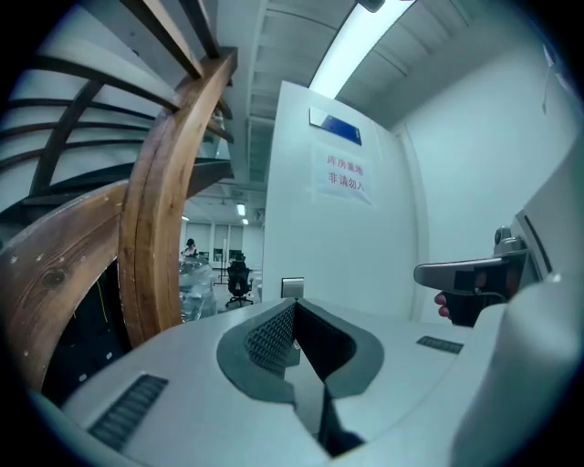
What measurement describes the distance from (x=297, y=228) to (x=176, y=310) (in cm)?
50.8

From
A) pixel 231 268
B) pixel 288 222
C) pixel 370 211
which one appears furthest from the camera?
pixel 231 268

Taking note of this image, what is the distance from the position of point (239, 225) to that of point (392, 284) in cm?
343.5

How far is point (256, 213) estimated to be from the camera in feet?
10.565

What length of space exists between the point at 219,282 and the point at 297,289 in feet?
15.465

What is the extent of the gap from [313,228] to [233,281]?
3.016 m

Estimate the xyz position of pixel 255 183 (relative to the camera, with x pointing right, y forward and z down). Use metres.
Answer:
(-0.701, 2.350, -0.879)

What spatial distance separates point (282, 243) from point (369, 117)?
4.726ft

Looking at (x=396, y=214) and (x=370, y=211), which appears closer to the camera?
(x=370, y=211)

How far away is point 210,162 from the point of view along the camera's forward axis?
3.153 feet

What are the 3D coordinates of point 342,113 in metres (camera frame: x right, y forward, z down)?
(0.242, 0.540, -0.595)

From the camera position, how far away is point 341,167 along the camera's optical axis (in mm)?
498

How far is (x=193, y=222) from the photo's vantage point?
10.680 feet

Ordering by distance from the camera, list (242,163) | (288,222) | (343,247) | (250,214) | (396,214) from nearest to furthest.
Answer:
(288,222)
(343,247)
(396,214)
(242,163)
(250,214)

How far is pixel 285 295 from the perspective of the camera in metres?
0.385

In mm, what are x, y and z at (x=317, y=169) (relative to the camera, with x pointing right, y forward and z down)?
(81, 459, -225)

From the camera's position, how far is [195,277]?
31.04 inches

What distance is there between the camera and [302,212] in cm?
42.9

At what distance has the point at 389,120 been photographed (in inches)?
30.54

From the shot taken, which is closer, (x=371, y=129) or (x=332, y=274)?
(x=332, y=274)

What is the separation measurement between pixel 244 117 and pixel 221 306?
3375 millimetres

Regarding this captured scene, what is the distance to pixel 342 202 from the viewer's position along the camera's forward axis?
1.589 feet

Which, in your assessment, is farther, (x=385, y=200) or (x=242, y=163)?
(x=242, y=163)
